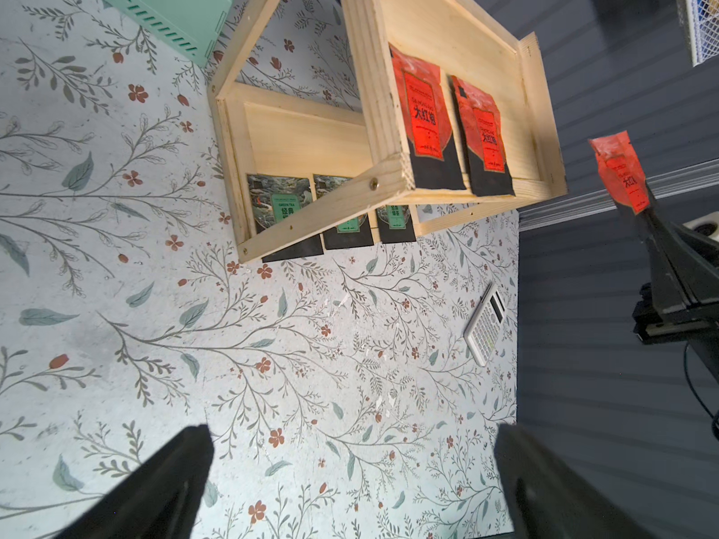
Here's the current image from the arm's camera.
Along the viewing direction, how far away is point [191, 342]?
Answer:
About 11.1 inches.
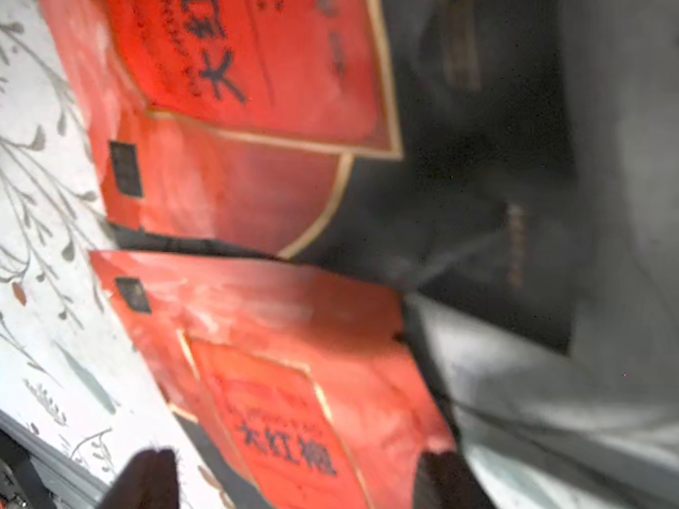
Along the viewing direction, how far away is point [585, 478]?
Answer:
About 4.0 inches.
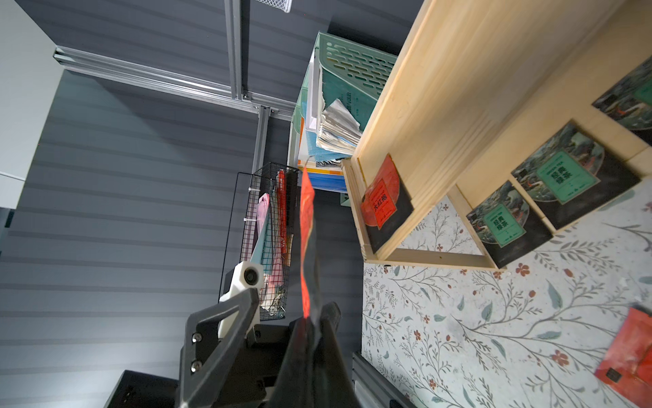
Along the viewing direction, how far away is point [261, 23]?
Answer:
About 20.5 inches.
